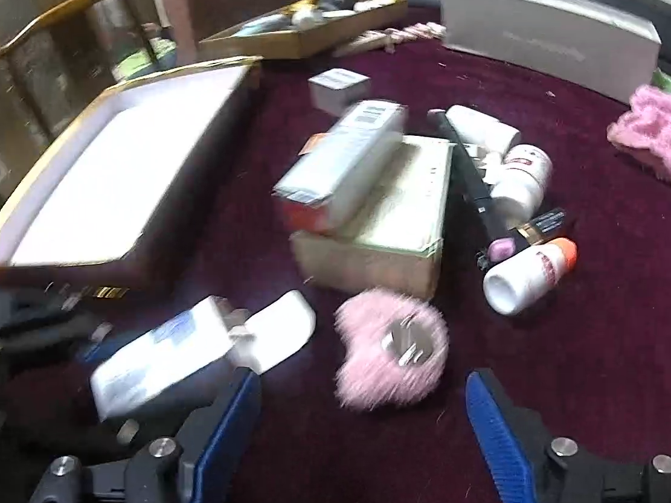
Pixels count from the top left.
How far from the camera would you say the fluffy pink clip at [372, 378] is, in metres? Estimated at 0.153 metres.
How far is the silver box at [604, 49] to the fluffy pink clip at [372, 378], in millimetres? Roughly 446 millimetres.
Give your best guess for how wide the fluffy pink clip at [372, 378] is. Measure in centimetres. Probably around 4.4 centimetres.
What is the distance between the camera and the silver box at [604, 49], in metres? I'd estimate 0.311 metres.
